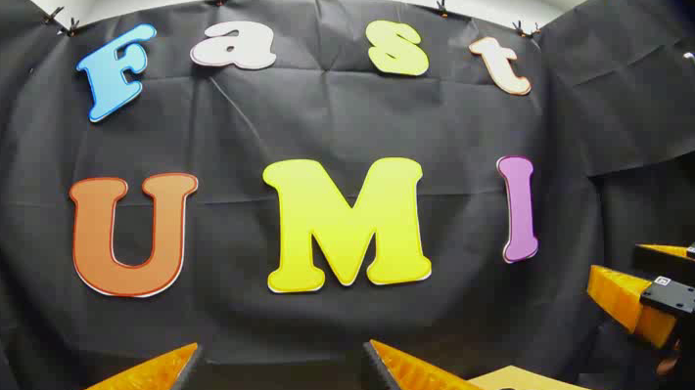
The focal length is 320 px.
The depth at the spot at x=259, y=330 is 0.523 m.
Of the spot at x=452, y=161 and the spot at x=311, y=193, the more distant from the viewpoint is the spot at x=452, y=161.
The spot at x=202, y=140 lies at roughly 0.567 m from the camera.
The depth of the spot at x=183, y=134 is 0.561 m.
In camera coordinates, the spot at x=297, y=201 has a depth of 0.572 m.
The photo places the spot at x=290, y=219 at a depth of 0.564 m.
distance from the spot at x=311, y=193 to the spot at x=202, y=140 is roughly 0.251 m
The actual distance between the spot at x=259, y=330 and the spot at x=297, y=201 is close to 0.289 m.
